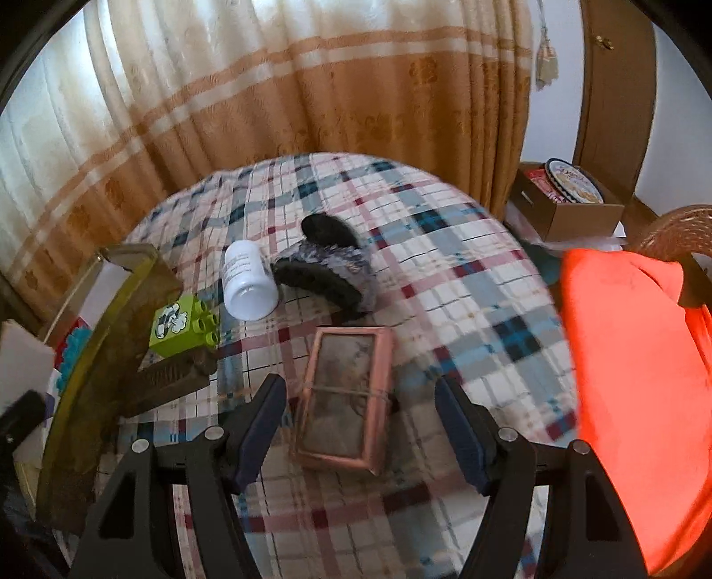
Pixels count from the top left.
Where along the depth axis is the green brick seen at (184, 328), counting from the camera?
5.6 in.
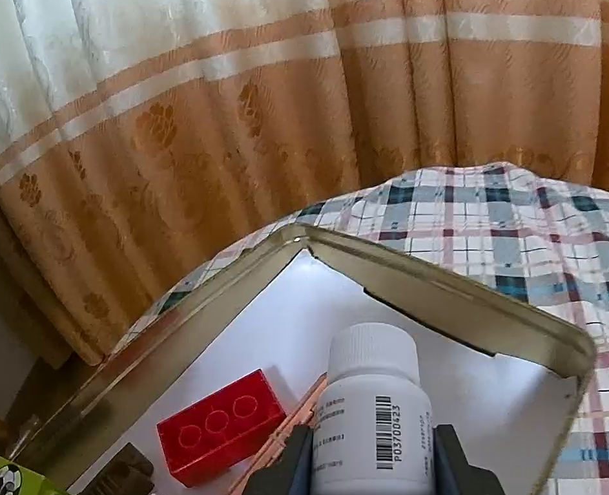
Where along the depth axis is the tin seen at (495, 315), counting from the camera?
6.8 in.
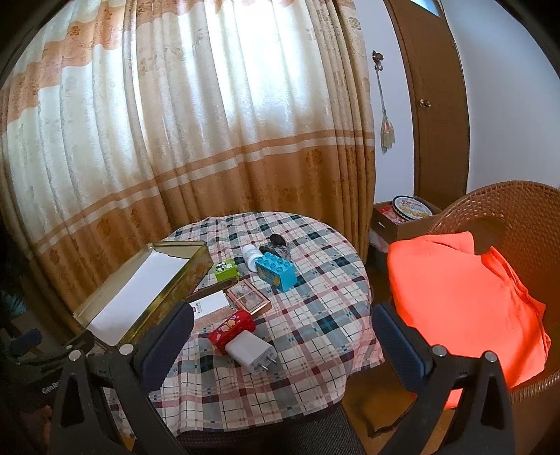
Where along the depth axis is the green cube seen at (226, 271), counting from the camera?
14.2 in.
